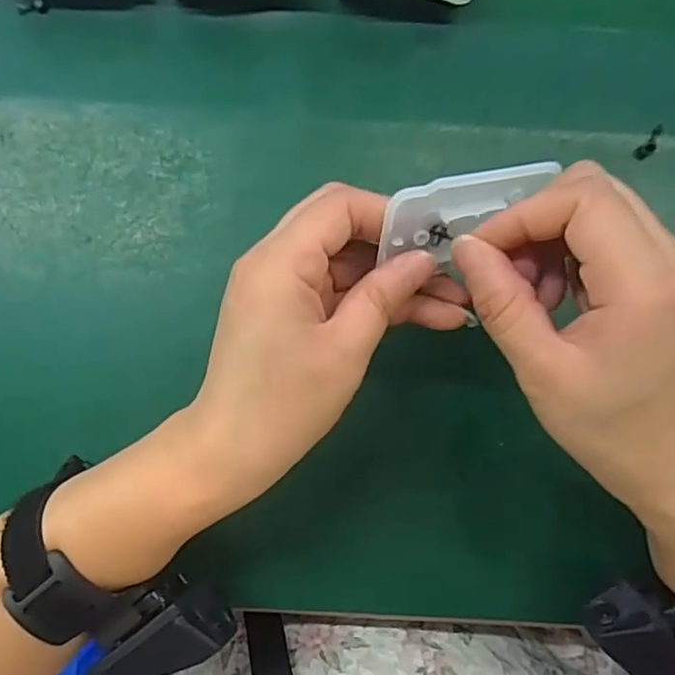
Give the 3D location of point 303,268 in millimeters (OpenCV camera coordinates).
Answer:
(-12, -22, 207)

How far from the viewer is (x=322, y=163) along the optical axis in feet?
1.05

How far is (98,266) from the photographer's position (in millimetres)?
296

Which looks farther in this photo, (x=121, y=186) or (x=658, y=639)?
(x=121, y=186)

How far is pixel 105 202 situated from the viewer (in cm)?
30.2

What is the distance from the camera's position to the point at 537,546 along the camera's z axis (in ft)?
0.98

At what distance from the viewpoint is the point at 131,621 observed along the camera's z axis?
0.23m

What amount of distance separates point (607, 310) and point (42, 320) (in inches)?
9.80

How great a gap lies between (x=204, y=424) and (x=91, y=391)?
0.11 m

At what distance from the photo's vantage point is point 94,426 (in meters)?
0.29

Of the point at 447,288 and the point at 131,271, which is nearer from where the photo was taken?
the point at 447,288

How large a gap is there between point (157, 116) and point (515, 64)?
0.595 feet

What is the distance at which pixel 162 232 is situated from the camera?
30.2 cm

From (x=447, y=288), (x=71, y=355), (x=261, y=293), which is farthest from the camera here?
(x=71, y=355)

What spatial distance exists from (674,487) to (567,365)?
60mm

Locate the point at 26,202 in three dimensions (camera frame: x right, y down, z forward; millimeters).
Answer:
(-154, -65, 296)

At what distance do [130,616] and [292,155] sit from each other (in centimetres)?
23.2

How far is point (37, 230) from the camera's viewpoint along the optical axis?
295 mm

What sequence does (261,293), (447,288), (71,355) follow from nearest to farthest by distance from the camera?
1. (261,293)
2. (447,288)
3. (71,355)

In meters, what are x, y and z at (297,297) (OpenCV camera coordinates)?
(-0.015, -0.012, 0.206)

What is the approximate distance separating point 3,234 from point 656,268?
0.28 m

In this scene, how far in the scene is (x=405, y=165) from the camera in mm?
324
